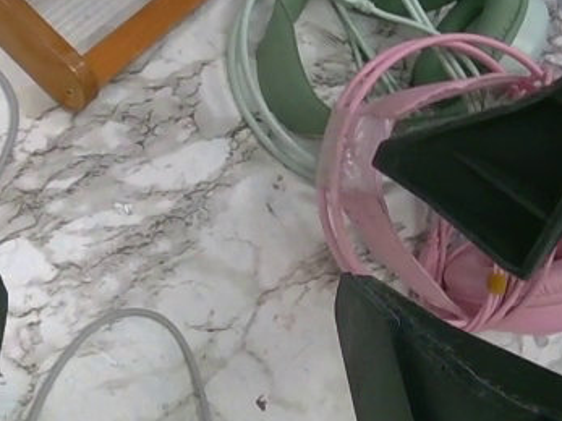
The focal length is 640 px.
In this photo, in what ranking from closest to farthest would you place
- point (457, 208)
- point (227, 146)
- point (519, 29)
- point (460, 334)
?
point (460, 334) < point (457, 208) < point (227, 146) < point (519, 29)

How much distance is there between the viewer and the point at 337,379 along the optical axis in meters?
0.410

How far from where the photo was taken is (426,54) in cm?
44.6

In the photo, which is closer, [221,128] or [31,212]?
[31,212]

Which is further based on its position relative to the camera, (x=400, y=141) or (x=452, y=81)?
(x=452, y=81)

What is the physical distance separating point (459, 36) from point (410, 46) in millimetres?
29

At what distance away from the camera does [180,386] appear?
13.99 inches

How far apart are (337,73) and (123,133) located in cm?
17.8

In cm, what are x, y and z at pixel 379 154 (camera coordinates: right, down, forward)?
(4.0, -2.3, 27.1)

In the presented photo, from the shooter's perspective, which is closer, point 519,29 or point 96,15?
point 96,15

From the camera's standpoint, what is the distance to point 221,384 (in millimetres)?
368

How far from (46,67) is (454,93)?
0.240 m

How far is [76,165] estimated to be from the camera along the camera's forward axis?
357 mm

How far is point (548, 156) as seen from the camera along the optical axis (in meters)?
0.227

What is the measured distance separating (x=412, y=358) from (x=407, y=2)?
1.220 feet

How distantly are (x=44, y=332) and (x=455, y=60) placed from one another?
0.312 m

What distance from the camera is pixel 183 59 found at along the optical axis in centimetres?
41.3

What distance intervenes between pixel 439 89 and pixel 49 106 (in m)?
0.230

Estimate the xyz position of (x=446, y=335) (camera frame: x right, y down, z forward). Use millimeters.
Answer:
(26, 20, 106)

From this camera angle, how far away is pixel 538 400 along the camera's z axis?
0.079 meters

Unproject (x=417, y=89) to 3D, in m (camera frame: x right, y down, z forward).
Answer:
(0.080, -0.072, 0.390)

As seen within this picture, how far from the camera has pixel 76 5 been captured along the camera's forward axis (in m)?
0.382

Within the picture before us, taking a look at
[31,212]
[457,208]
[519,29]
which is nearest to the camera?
[457,208]
